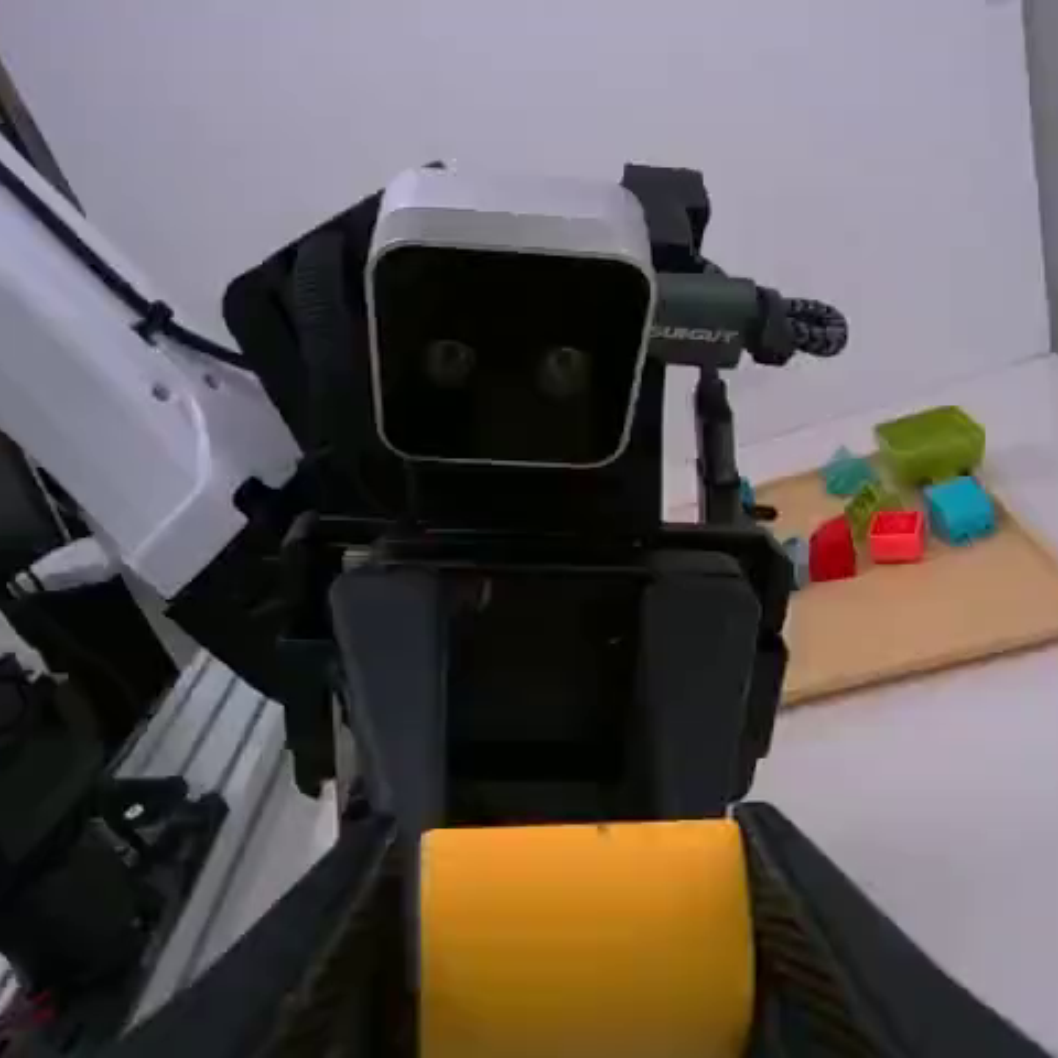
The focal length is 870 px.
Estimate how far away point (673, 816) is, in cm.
12.5
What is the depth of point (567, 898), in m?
0.082
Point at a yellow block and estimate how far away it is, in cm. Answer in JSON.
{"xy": [574, 942], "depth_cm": 8.1}
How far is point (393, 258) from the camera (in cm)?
12.6
